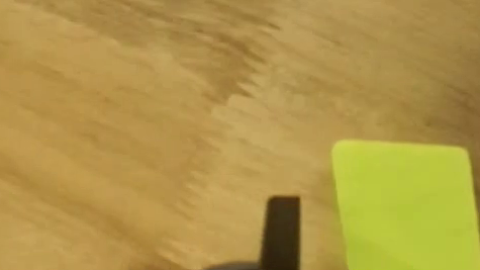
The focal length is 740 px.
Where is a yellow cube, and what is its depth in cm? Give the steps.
Location: (410, 213)
Opposite edges: (339, 213), (477, 213)
Apparent span = 477 - 339 = 138 px
Physical span ≈ 2.8 cm
Distance from the camera = focal length × physical span / apparent span = 740 × 2.8 / 138 = 15.0 cm
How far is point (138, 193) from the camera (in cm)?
19.6
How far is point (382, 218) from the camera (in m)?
0.15
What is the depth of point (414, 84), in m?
0.19
